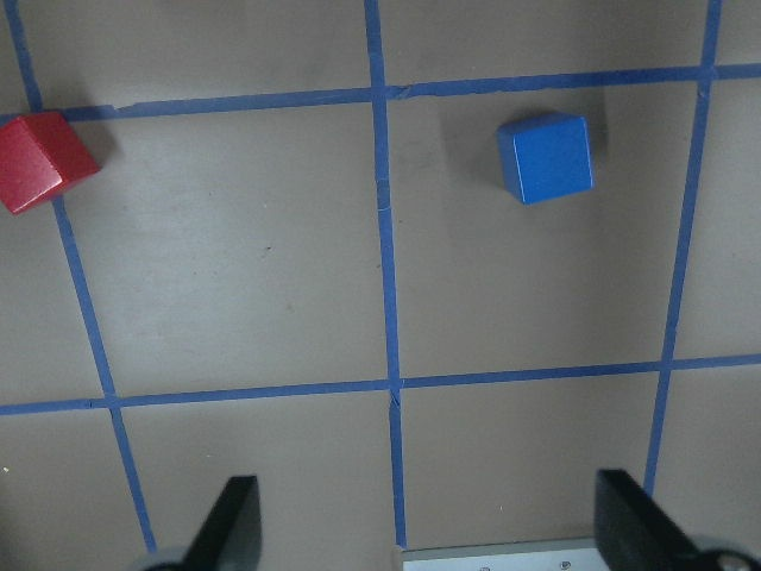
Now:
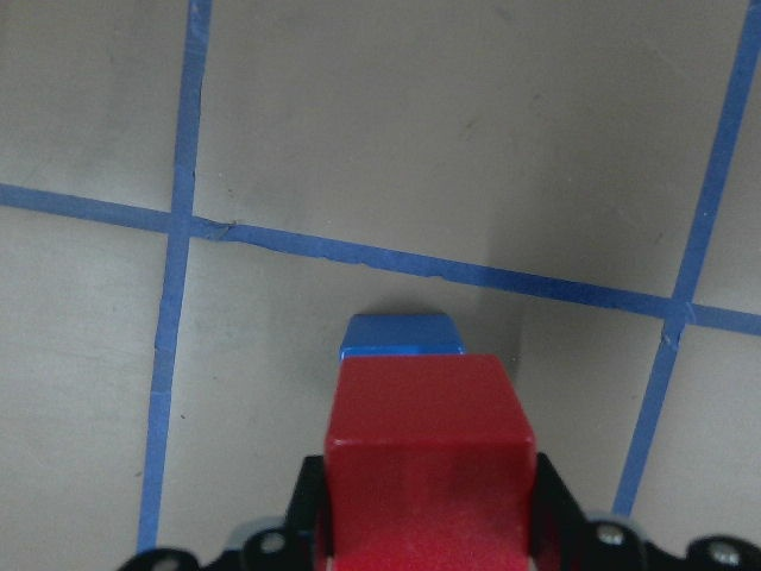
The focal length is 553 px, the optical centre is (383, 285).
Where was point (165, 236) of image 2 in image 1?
[371, 103]
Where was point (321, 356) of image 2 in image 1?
[481, 159]
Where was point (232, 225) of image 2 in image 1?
[412, 85]
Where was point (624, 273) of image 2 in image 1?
[667, 55]
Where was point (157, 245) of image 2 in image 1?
[366, 111]
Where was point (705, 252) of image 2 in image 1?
[718, 29]
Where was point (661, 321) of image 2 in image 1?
[696, 83]
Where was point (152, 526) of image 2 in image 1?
[392, 298]
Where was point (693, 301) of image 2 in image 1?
[715, 64]
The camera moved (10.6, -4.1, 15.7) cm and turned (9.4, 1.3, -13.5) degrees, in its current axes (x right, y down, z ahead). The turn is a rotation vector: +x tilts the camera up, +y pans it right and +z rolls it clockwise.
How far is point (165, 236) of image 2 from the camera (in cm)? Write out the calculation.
Match in image 1: (371, 103)
Lens distortion: small
With the camera's turn undone = (371, 103) rotated by (-9.4, -1.3, 13.5) degrees = (390, 199)
Disparity in x = 390 - 165 = 225 px
Pixels from centre = 390 - 383 = 7 px
Depth = (focal length * move right - pixels from centre * move ahead) / disparity = (553 * 10.6 - 7 * 15.7) / 225 = (5861.8 - 109.9) / 225 = 5751.9 / 225 = 25.6 cm
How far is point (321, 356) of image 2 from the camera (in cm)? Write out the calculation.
Match in image 1: (481, 159)
Lens distortion: small
With the camera's turn undone = (481, 159) rotated by (-9.4, -1.3, 13.5) degrees = (482, 275)
Disparity in x = 482 - 321 = 161 px
Pixels from centre = 482 - 383 = 99 px
Depth = (focal length * move right - pixels from centre * move ahead) / disparity = (553 * 10.6 - 99 * 15.7) / 161 = (5861.8 - 1554.3) / 161 = 4307.5 / 161 = 26.8 cm
